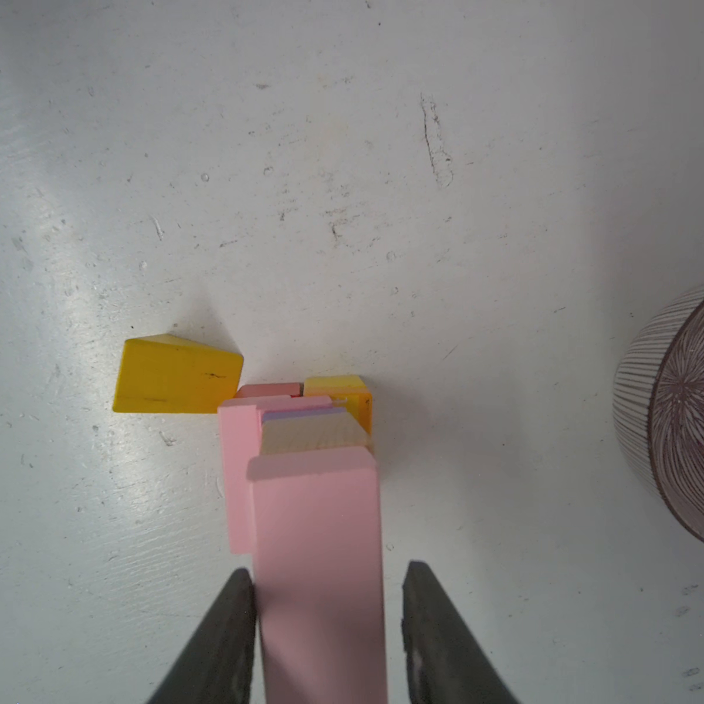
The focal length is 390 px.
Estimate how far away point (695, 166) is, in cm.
19.4
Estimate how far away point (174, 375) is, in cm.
17.2
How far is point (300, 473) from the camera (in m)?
0.087
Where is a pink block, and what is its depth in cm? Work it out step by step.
Location: (317, 497)
Endpoints: (254, 582), (382, 574)
Span in pixels = √((382 − 254)² + (582 − 574)²) = 128 px
Real span ≈ 2.8 cm
Depth = focal length × real span ÷ span in pixels = 390 × 2.8 ÷ 128 = 8.5 cm
